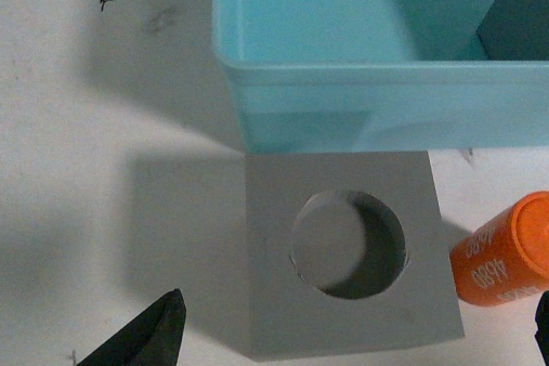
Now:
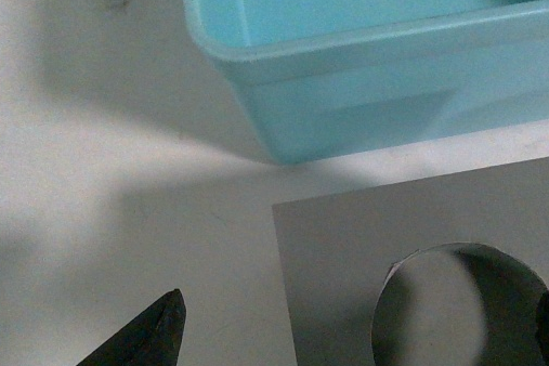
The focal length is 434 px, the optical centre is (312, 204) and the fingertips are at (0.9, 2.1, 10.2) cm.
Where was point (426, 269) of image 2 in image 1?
[333, 208]
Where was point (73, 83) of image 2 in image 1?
[109, 79]
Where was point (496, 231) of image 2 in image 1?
[374, 186]
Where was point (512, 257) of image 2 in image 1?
[381, 201]
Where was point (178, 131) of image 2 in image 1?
[182, 122]
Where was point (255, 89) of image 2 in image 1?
[244, 89]
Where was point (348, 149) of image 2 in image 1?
[301, 148]
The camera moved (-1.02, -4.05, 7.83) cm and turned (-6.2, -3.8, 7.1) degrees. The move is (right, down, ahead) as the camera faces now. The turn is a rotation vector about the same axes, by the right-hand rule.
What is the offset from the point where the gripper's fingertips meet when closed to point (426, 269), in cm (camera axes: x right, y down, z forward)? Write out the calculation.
Same point in image 1: (333, 208)
Lens distortion: small
With the camera's turn undone = (333, 208) rotated by (6.2, 3.8, -7.1) degrees = (360, 156)
Parallax in y = 156 - 269 = -113 px
Pixels from centre = 156 - 204 = -48 px
Depth = (focal length * move down - pixels from centre * move ahead) / parallax = (434 * (-4.05) - (-48) * 7.83) / (-113) = (-1757.7 - (-375.84)) / (-113) = -1381.86 / (-113) = 12.2 cm
Right of the camera = (x - centre x) * depth / focal length = (426 - 312) * 12.2 / 434 = 3.2 cm
Down from the camera = (y - centre y) * depth / focal length = (269 - 204) * 12.2 / 434 = 1.8 cm
From the fingertips = (right, down, depth) - fingertips = (3.2, 1.8, 12.2) - (0.9, 2.1, 10.2) = (2.3, -0.3, 2.0) cm
Between the fingers? no
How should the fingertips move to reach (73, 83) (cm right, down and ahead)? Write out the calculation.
Same point in image 1: (109, 79)
Lens distortion: small
With the camera's turn undone = (109, 79) rotated by (6.2, 3.8, -7.1) degrees = (120, 56)
Parallax in x = 120 - 73 = 47 px
Pixels from centre = 120 - 312 = -192 px
Depth = (focal length * move right - pixels from centre * move ahead) / parallax = (434 * (-1.02) - (-192) * 7.83) / 47 = (-442.68 - (-1503.36)) / 47 = 1060.68 / 47 = 22.6 cm
Right of the camera ≈ -12.6 cm
Down from the camera ≈ -6.4 cm
From the fingertips = (right, down, depth) - fingertips = (-12.6, -6.4, 22.6) - (0.9, 2.1, 10.2) = (-13.5, -8.5, 12.4) cm
Between the fingers? no
